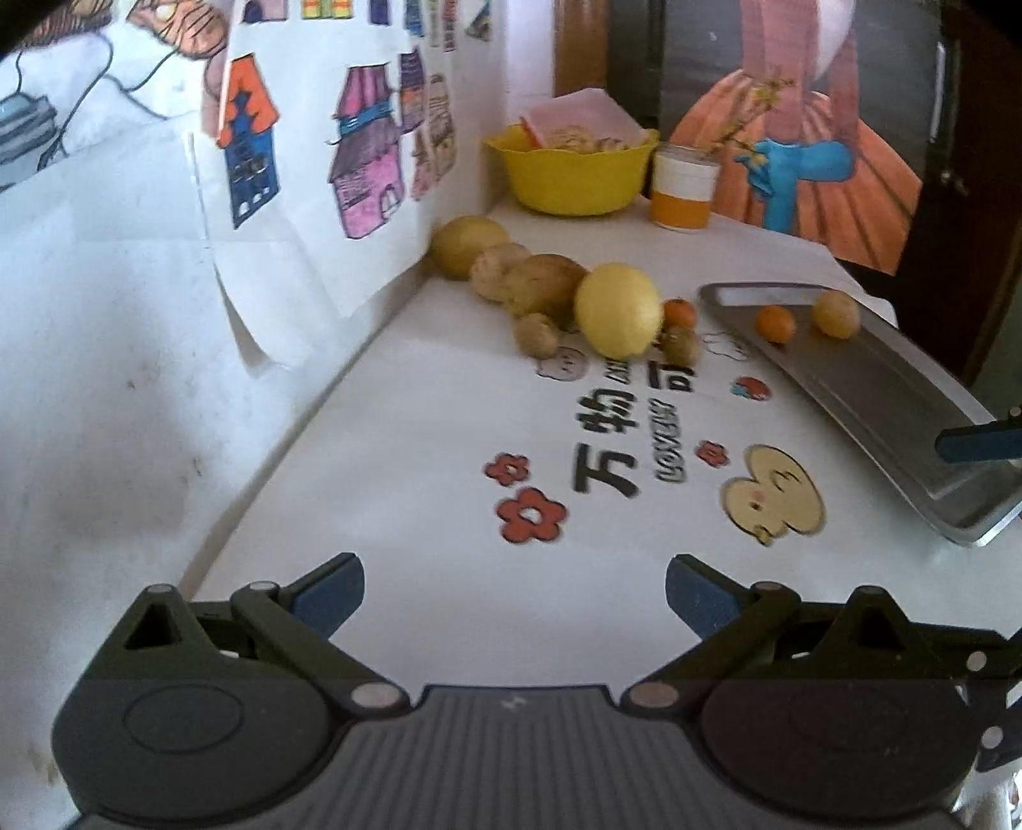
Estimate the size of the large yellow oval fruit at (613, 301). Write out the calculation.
True span ≈ 5.8 cm
Edges: (592, 271), (646, 348)
Apparent span = √((646 − 592)² + (348 − 271)²) = 94 px
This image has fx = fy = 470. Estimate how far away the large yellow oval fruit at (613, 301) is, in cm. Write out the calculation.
Depth = focal length × true span / apparent span = 470 × 5.8 / 94 = 29.0 cm
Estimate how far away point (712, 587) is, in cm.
10.9
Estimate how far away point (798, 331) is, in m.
0.340
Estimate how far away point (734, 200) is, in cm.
77.1
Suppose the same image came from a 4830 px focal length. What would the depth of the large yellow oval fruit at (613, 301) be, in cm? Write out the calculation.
Depth = focal length × true span / apparent span = 4830 × 5.8 / 94 = 298.0 cm
